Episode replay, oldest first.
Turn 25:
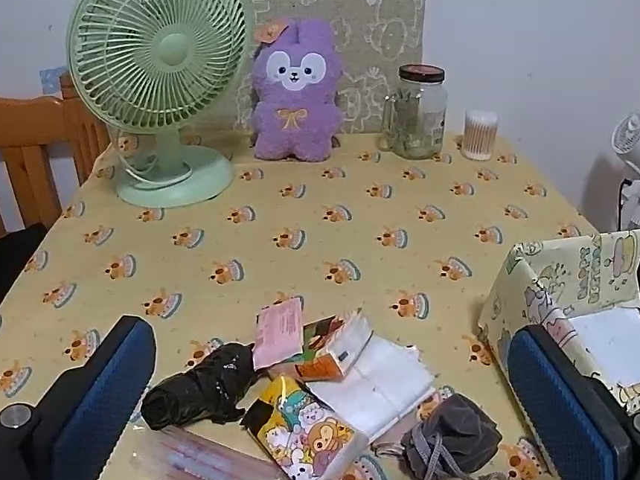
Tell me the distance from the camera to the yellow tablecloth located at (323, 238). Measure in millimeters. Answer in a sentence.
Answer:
The yellow tablecloth located at (323, 238) sits about 519 millimeters away.
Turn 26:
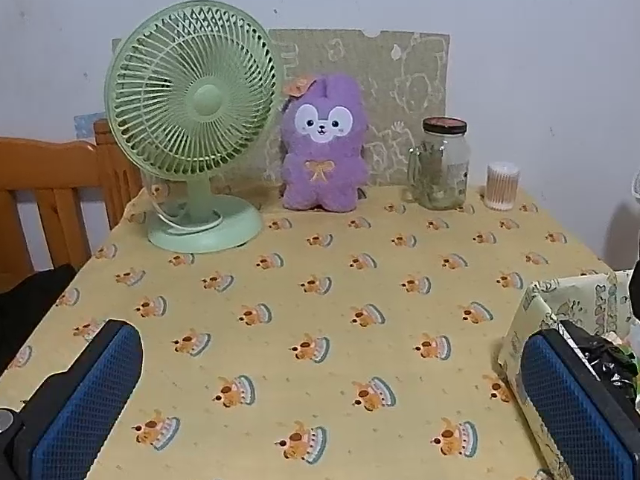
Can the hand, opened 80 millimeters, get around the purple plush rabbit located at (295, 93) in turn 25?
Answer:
No.
